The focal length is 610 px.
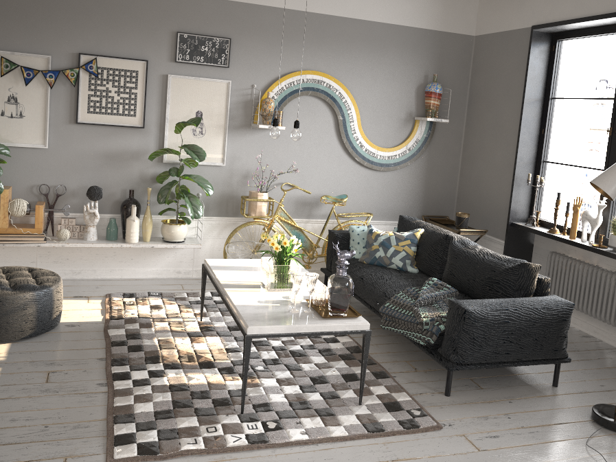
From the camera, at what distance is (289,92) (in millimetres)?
5778

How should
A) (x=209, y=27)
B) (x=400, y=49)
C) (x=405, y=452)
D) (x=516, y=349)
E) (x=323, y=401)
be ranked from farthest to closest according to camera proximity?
(x=400, y=49) → (x=209, y=27) → (x=516, y=349) → (x=323, y=401) → (x=405, y=452)

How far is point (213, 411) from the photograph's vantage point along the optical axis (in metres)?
3.35

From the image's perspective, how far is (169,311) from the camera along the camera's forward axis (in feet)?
15.9

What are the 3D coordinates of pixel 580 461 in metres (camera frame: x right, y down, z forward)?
(1.40, 1.18, 3.22)

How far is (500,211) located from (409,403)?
288cm

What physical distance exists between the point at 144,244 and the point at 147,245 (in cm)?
2

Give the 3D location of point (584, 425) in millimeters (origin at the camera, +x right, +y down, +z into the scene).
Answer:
(1597, 1123, 3608)

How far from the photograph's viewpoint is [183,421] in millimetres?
3213

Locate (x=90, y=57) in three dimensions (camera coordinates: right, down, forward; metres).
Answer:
(-1.88, -1.50, 5.16)

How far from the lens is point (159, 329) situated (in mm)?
4429

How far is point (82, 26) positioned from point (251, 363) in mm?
3245

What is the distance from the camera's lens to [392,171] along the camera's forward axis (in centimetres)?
635

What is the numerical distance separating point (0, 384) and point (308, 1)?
13.6ft

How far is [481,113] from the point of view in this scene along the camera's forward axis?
6.23m

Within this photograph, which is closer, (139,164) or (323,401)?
(323,401)

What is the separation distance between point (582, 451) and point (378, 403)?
110cm

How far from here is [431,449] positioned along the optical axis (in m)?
3.20

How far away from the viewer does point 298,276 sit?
3.49m

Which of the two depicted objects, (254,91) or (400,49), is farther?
(400,49)

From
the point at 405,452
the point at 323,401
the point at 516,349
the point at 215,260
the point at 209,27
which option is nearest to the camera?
the point at 405,452

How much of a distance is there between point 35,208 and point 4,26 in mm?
1549

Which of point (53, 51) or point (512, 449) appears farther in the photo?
point (53, 51)
